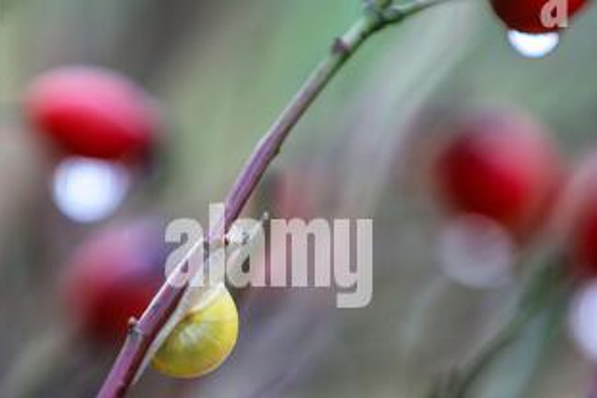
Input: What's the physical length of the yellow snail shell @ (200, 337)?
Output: 0.5 in
